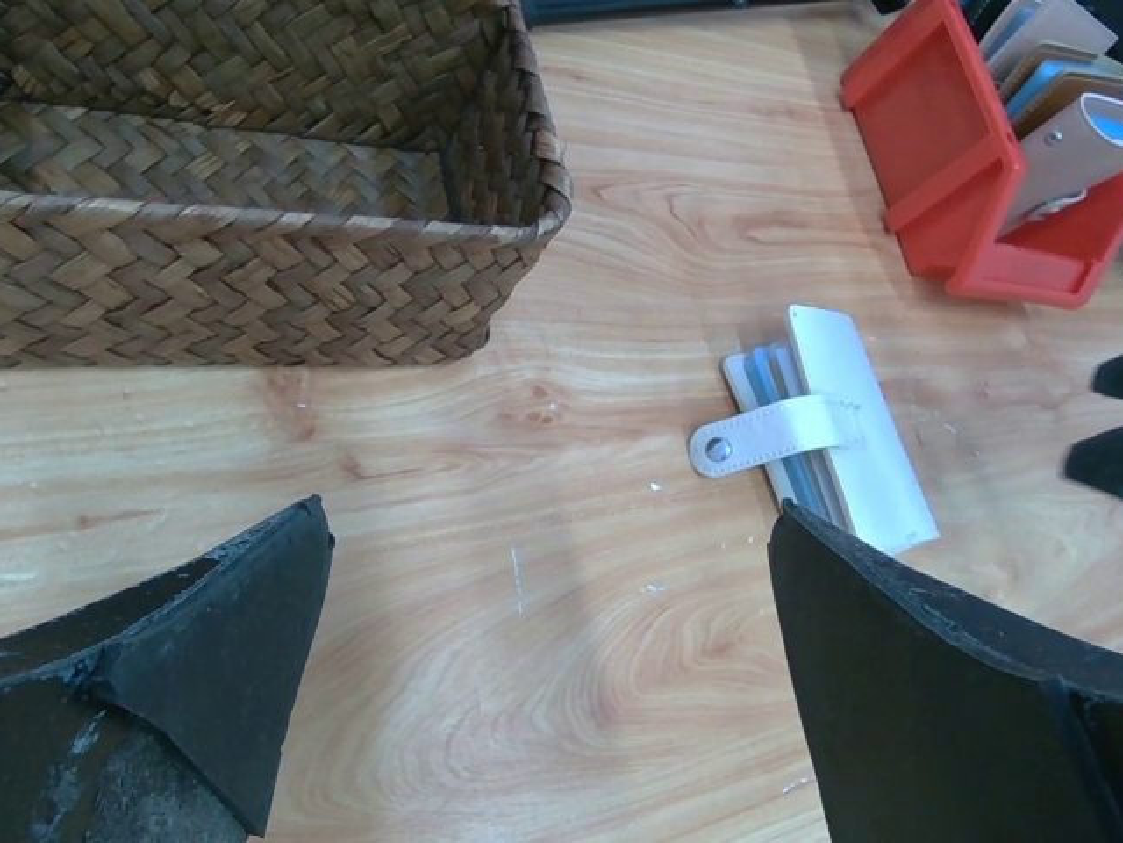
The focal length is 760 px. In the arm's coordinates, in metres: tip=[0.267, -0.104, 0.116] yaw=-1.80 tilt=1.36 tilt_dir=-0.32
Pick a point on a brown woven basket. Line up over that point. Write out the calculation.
Brown woven basket: pixel (123, 180)
Spot straight below the gripper: (413, 621)
Offset right in the image ≈ -0.111 m
Offset up in the image ≈ 0.129 m
Image right, in the arm's axes = (cos(yaw), sin(yaw)) = (cos(-1.80), sin(-1.80)) = (-0.227, -0.974)
Image up, in the arm's axes = (-sin(yaw), cos(yaw)) = (0.974, -0.227)
Move = offset right × image right + offset up × image up = -0.111 × (-0.227, -0.974) + 0.129 × (0.974, -0.227) = (0.151, 0.079) m
New position = tip + move = (0.267, -0.104) + (0.151, 0.079) = (0.418, -0.025) m
Distance to move = √(0.151² + 0.079²) = 0.170 m
Lined up before the move (within 0.02 m)? 0.170 ≥ 0.02, so no
